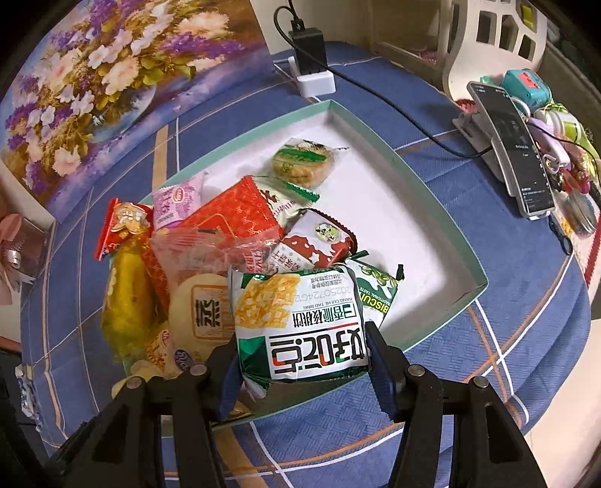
### 4 cm: is the green cracker packet at pixel <299, 324> wider than that? Return JSON.
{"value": true}

### i need the depth for the green cracker packet at pixel <299, 324>
Give it in cm. Return JSON.
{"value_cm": 9.6}

